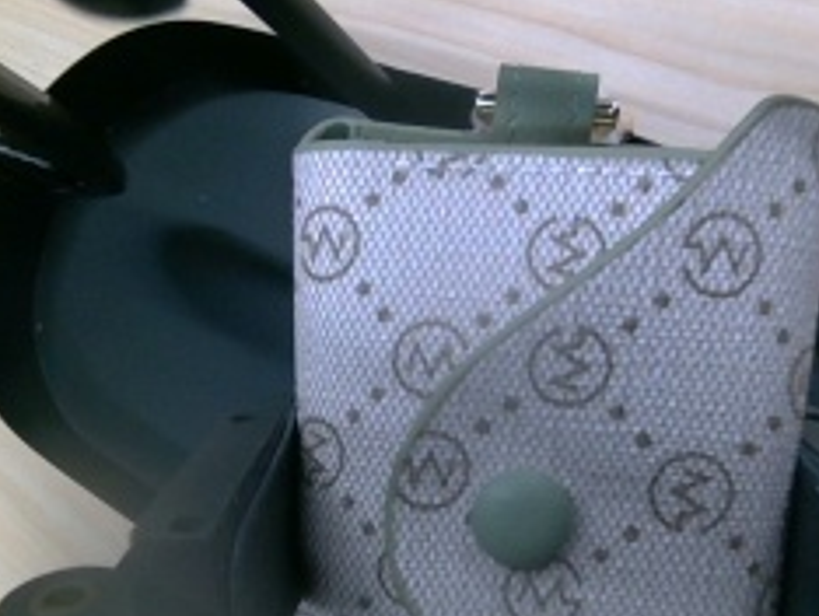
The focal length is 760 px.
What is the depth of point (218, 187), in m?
0.268
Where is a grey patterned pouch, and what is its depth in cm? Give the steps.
Location: (558, 292)
Opposite edges: (304, 447), (791, 461)
Size in pixels = √((791 − 304)² + (461 − 447)²) = 487 px
True size ≈ 5.0 cm
Distance from the camera = focal length × true size / size in pixels = 760 × 5.0 / 487 = 7.8 cm
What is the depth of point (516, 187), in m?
0.073
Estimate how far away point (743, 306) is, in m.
0.071
